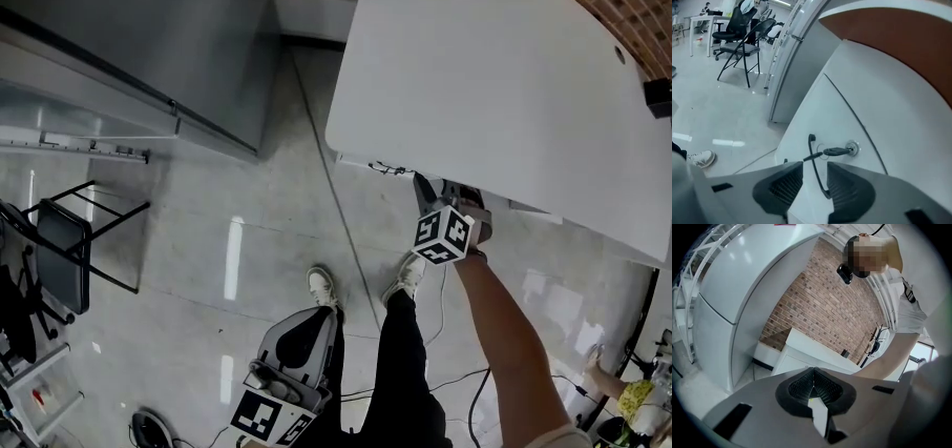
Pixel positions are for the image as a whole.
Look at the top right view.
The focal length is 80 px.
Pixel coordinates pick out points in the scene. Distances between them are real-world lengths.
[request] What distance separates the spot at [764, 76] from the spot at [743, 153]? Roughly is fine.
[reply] 1143 millimetres
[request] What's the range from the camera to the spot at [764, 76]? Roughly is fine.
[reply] 1172 millimetres
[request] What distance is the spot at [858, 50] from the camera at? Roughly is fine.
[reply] 95 millimetres
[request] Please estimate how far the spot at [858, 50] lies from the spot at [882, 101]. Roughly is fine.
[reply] 83 millimetres
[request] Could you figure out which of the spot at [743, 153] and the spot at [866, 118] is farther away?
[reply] the spot at [743, 153]
